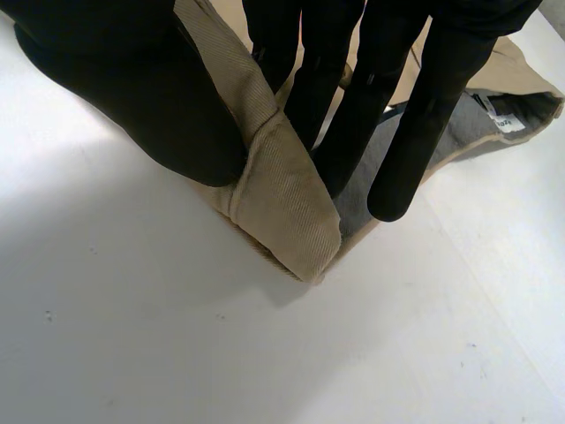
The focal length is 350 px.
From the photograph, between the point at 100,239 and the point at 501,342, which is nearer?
the point at 100,239

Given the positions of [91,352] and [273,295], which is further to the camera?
[273,295]

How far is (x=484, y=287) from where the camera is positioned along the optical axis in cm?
19.6

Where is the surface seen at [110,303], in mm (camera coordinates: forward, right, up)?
(117, -57, -32)

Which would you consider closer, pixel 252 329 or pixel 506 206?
pixel 252 329

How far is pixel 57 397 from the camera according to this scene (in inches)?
4.07

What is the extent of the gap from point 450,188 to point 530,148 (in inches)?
5.37

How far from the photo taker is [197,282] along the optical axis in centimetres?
13.1

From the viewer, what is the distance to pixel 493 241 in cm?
21.8

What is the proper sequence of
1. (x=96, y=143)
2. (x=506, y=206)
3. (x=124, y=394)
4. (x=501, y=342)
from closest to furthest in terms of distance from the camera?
(x=124, y=394) < (x=96, y=143) < (x=501, y=342) < (x=506, y=206)

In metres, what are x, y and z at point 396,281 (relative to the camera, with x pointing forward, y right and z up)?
(0.170, 0.058, -0.035)

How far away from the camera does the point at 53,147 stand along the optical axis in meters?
0.130

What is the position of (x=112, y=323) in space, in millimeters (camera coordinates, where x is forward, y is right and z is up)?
(115, -56, -38)

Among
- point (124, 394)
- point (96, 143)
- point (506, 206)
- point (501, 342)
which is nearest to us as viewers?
point (124, 394)

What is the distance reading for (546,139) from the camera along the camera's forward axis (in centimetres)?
32.1

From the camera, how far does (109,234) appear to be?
12.6cm

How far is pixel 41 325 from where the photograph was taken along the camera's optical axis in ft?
0.354

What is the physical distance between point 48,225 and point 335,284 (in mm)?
114

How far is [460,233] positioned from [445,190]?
2.9cm

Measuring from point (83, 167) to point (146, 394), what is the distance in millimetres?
85

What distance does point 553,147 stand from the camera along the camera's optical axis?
320mm

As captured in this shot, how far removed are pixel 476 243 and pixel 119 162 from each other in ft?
0.657
